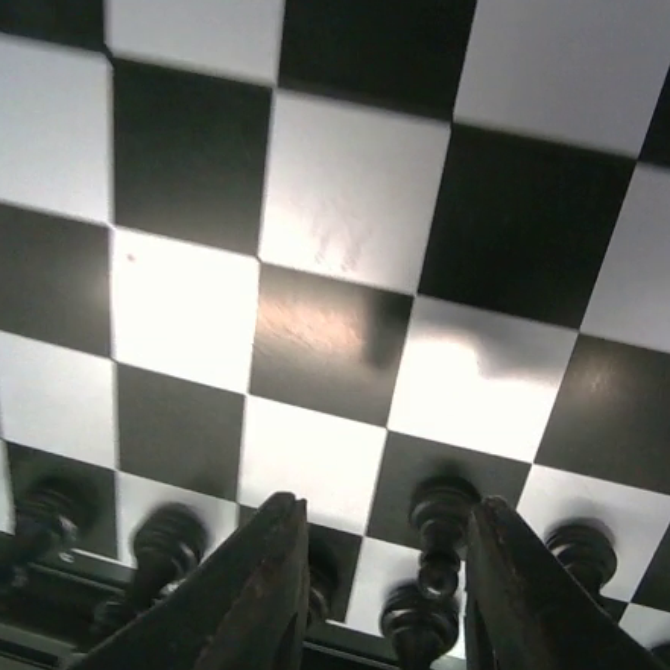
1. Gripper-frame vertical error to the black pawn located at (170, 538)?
Go 38 millimetres down.
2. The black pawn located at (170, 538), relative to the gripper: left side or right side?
The black pawn located at (170, 538)? left.
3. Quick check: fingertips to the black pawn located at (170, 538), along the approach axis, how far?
34 millimetres from the fingertips.
